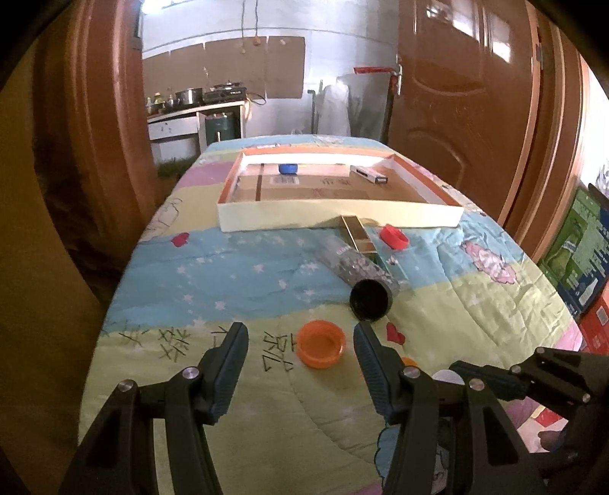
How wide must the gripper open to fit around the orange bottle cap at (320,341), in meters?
0.030 meters.
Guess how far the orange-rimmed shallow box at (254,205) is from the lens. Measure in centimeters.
21.9 centimeters.
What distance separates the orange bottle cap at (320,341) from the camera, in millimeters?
140 millimeters.
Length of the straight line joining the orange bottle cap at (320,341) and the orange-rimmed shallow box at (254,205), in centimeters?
14.4 centimeters.
